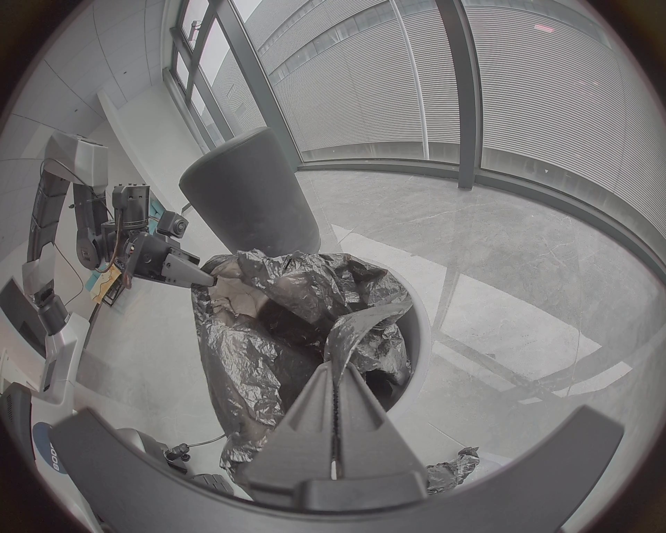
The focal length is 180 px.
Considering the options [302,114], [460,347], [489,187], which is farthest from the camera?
[302,114]

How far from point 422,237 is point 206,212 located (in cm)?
60.4

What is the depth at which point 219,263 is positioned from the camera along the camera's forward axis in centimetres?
16.9

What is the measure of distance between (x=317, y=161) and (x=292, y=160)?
26.8 cm

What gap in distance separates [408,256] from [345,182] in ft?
2.235

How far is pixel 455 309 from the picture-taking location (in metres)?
0.325

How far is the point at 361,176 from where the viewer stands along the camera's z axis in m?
0.949

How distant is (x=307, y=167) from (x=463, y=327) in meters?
1.510

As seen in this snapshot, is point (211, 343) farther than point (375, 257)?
No

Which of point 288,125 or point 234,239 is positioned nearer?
point 234,239

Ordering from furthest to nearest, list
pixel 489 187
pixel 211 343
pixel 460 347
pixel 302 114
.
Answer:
1. pixel 302 114
2. pixel 489 187
3. pixel 460 347
4. pixel 211 343

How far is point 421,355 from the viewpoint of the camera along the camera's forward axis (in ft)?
0.456

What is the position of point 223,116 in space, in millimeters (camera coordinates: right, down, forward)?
(-1306, -1807, 1527)

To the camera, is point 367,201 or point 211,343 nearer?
point 211,343

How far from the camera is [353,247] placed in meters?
0.559

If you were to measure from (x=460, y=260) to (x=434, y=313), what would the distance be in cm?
17.0

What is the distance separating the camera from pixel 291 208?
48.5 centimetres

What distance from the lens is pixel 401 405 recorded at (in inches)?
4.47

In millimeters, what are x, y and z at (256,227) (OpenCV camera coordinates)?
(-196, -102, 437)

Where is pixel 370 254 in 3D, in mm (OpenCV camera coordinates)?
(114, -36, 513)

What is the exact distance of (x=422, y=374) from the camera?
129 mm

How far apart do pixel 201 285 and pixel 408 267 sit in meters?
0.434

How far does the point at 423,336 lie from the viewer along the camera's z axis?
150 millimetres
